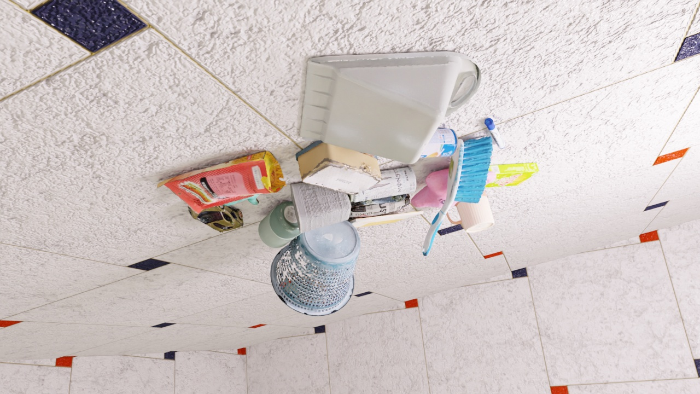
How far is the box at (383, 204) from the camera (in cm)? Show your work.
Endpoints: (351, 211), (410, 202)
Real size ≈ 14.7 cm
Size in the image = sqrt((410 - 351)^2 + (211 - 202)^2) = 60 px
Focal length ≈ 500 px
Depth = focal length * real size / size in the image = 500 * 14.7 / 60 = 122.5 cm
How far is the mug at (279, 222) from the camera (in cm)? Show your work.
Endpoints: (259, 236), (294, 210)
Real size ≈ 10.2 cm
Size in the image = sqrt((294 - 259)^2 + (236 - 210)^2) = 44 px
Depth = focal length * real size / size in the image = 500 * 10.2 / 44 = 115.9 cm
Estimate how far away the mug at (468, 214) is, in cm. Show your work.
Endpoints: (449, 221), (490, 204)
Real size ≈ 11.5 cm
Size in the image = sqrt((490 - 449)^2 + (221 - 204)^2) = 44 px
Depth = focal length * real size / size in the image = 500 * 11.5 / 44 = 130.7 cm
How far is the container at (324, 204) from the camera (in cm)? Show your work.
Endpoints: (294, 206), (351, 206)
Real size ≈ 12.3 cm
Size in the image = 351 - 294 = 57 px
Depth = focal length * real size / size in the image = 500 * 12.3 / 57 = 107.9 cm
